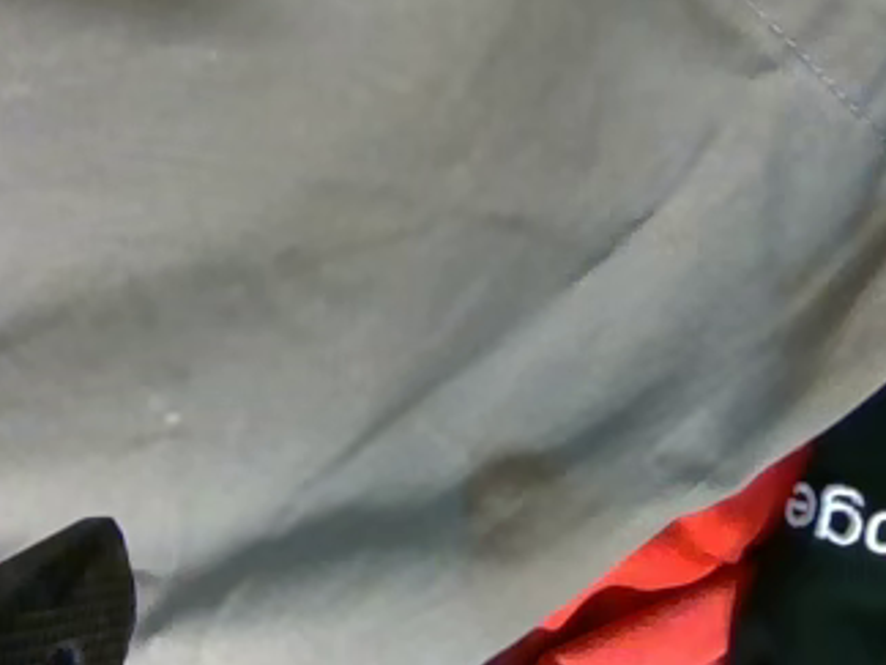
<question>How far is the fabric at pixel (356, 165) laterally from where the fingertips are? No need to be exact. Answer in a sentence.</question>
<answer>The left/right displacement of the fabric at pixel (356, 165) relative to the tool tip is 4cm to the left.</answer>
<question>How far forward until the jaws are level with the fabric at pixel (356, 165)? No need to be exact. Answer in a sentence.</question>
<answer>Measured along the approach axis, the fingertips are short of the fabric at pixel (356, 165) by 9cm.</answer>
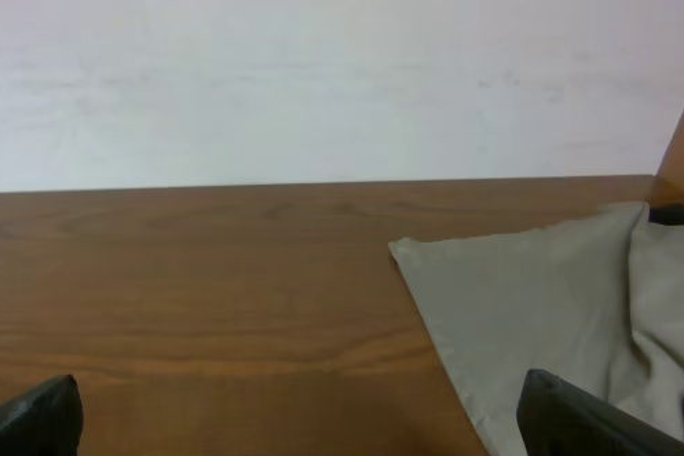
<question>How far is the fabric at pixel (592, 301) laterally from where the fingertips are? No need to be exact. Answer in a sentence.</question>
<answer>The left/right displacement of the fabric at pixel (592, 301) relative to the tool tip is 25cm to the right.</answer>
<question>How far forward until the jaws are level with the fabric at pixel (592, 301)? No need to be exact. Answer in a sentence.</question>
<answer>Measured along the approach axis, the fingertips are short of the fabric at pixel (592, 301) by 25cm.</answer>
